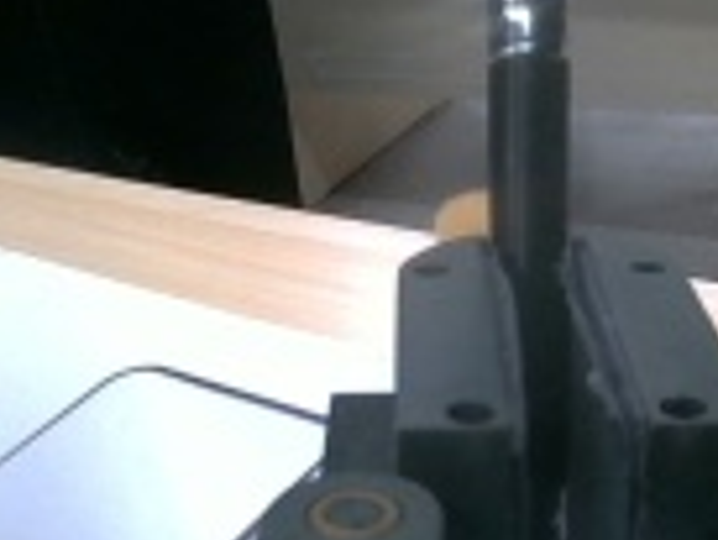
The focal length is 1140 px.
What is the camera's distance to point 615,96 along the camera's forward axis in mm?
1546

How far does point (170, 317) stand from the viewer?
1.356ft

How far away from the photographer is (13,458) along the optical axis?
178 millimetres

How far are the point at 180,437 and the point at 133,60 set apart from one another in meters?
1.383

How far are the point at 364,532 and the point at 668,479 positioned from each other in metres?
0.021

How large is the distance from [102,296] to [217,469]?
0.892ft

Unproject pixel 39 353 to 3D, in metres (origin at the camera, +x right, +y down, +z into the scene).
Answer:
(-0.112, 0.030, 0.410)

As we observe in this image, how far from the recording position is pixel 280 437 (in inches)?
6.98

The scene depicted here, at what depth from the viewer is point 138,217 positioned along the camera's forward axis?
54.7 cm

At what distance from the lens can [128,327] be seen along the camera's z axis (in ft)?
1.360

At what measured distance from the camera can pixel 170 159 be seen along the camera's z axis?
1.567 meters

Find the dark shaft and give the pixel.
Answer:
[531,159]

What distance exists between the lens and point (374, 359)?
363 millimetres

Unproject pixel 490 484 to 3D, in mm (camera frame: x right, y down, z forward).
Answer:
(9, 15, 78)
